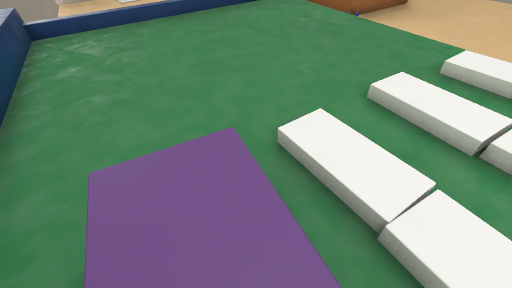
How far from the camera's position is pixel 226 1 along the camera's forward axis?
95.0 centimetres

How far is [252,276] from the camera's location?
147mm

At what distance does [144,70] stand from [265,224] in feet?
1.721

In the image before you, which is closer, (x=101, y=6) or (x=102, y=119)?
(x=102, y=119)

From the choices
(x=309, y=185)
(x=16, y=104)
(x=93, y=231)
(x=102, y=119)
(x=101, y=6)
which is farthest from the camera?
(x=101, y=6)

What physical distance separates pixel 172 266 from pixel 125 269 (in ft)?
0.098

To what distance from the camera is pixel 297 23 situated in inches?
30.31

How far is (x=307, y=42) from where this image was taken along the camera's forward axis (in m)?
0.650

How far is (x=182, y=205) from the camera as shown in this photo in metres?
0.186

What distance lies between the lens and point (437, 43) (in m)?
0.613

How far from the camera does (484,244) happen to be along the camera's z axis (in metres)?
0.215

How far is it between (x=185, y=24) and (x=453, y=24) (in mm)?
1035

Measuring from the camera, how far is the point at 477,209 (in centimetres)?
27.1

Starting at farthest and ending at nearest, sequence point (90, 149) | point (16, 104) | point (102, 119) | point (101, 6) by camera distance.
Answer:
point (101, 6) → point (16, 104) → point (102, 119) → point (90, 149)

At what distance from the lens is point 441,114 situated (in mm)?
354

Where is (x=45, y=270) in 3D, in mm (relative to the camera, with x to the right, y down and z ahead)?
(-210, 126, 239)

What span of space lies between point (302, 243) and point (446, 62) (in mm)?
527

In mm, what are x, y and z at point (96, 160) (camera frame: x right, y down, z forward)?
(-232, 24, 350)

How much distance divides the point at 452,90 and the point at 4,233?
70.6cm

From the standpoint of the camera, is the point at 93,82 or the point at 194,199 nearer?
the point at 194,199

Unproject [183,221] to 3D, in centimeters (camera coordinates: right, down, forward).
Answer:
(-5.3, 5.7, 17.6)

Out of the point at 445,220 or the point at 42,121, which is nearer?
the point at 445,220
